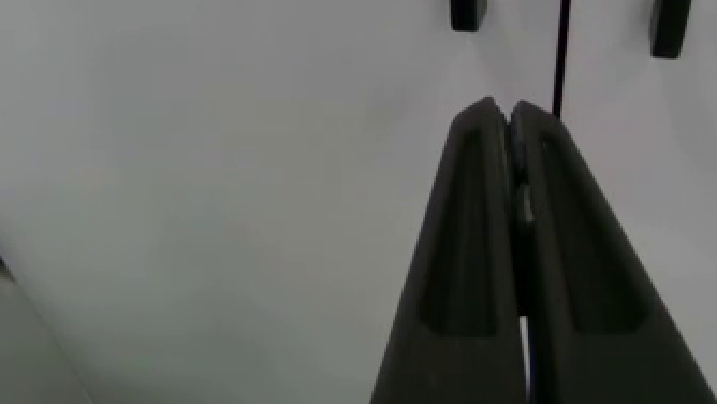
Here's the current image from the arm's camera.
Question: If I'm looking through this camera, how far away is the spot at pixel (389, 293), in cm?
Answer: 41.5 cm

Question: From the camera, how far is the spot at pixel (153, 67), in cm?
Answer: 33.8 cm

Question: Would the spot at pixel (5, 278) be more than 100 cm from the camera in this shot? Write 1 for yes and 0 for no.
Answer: 0

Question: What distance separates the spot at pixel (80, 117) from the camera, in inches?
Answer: 15.1 in

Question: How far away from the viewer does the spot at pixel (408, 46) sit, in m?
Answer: 0.282 m

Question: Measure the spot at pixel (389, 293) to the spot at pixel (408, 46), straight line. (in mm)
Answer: 177 mm

